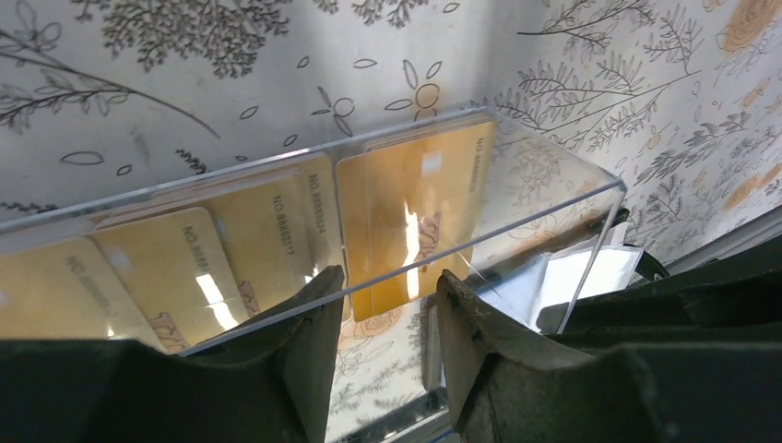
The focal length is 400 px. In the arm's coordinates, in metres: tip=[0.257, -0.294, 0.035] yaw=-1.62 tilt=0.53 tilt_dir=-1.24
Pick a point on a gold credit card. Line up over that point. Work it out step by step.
Gold credit card: at (66, 300)
Spot straight below the gripper: (373, 257)
Error right in the picture ≈ -0.091 m
Error up in the picture ≈ 0.027 m (measured parallel to the ground, though from here the point appears below the landing spot)
Picture right, in the arm's axes = (cos(yaw), sin(yaw)) = (cos(-1.62), sin(-1.62)) = (-0.049, -0.999)
Picture up, in the arm's axes = (-sin(yaw), cos(yaw)) = (0.999, -0.049)
Move = error right × picture right + error up × picture up = -0.091 × (-0.049, -0.999) + 0.027 × (0.999, -0.049) = (0.031, 0.090) m
Goal = tip + move = (0.257, -0.294) + (0.031, 0.090) = (0.288, -0.204) m
Distance to move = √(0.031² + 0.090²) = 0.095 m
Lined up already (within 0.02 m)? 0.095 ≥ 0.02, so no
